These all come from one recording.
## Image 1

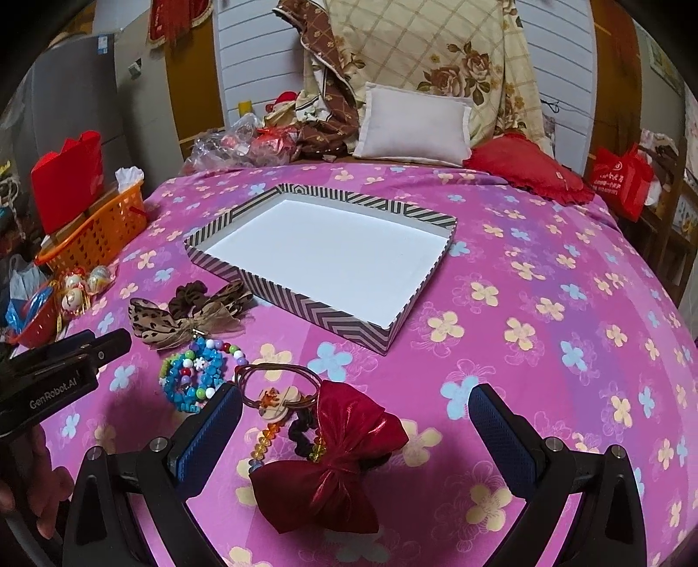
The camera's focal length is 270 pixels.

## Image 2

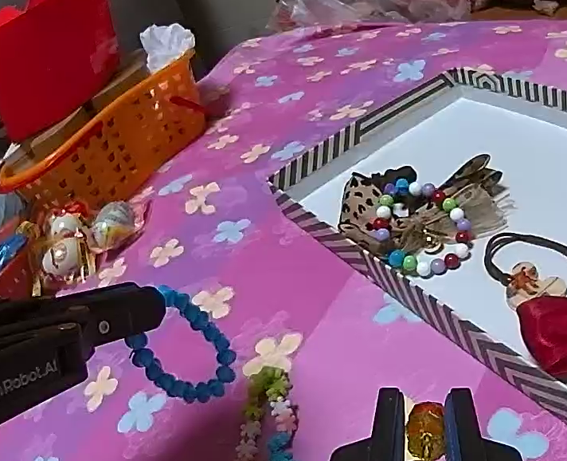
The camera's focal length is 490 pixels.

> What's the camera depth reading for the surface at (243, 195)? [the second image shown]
About 0.485 m from the camera.
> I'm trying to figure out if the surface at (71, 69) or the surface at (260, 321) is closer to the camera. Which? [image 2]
The surface at (260, 321), I think.
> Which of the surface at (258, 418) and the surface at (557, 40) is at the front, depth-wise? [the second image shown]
Closer: the surface at (258, 418)
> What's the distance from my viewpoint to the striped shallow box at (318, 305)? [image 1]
Looks like 0.230 m.
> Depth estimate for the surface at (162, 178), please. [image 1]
Approximately 1.221 m.
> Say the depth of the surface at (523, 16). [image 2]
Close to 0.746 m.
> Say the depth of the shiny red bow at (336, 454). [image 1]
Roughly 0.150 m from the viewpoint.
